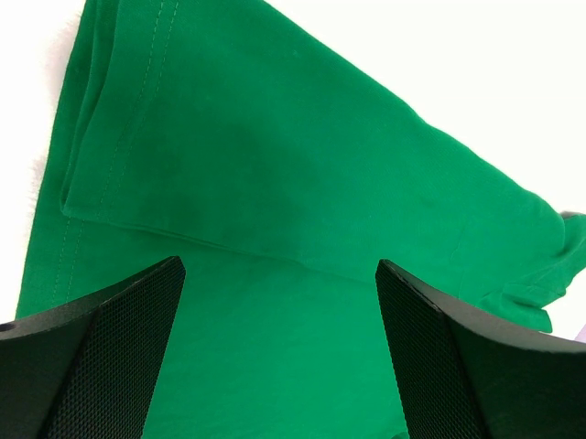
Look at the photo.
Can you tell how far the shirt at x=257, y=155 is from the camera? Measure in inches. Number only.
7.7
What distance separates the spot at x=194, y=56 from the camera? Measure in inches. Number only.
6.3
Work out whether the spot at x=52, y=304 or the spot at x=530, y=379 is the more distant one.
spot at x=52, y=304
How far from the camera would you say the spot at x=133, y=49 is? Measure in inches. Number only.
5.9
